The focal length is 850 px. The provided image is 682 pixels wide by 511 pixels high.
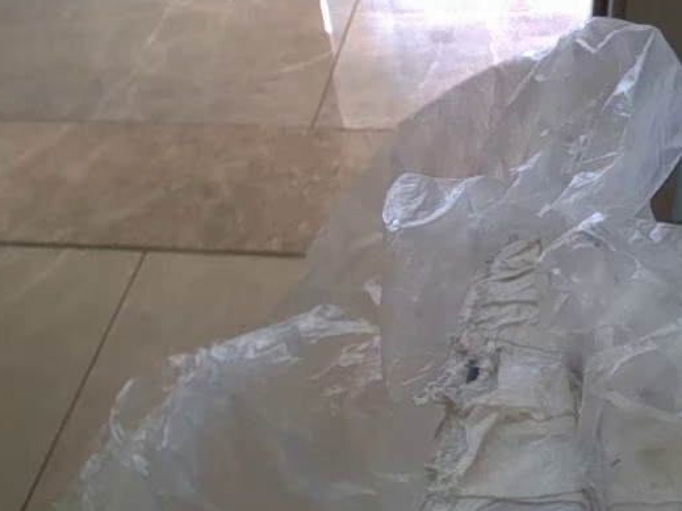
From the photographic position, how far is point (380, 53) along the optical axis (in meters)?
1.340

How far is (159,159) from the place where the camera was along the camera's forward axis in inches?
48.07

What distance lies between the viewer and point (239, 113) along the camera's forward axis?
1.273m

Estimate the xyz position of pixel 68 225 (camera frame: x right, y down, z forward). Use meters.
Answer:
(-0.336, -0.035, 1.150)

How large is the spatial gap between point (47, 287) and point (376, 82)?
1.759ft

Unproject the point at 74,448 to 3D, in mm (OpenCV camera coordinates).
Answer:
(-266, 198, 906)

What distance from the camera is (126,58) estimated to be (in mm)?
1419

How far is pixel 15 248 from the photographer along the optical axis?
113.1 cm

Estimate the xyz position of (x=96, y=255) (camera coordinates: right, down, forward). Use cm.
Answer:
(-29.1, 0.3, 110.3)

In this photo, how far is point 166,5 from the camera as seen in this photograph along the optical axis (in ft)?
4.989

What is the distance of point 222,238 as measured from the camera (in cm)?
109.1

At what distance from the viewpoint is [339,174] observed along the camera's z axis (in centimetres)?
116.9

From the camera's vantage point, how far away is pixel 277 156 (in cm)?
119.2
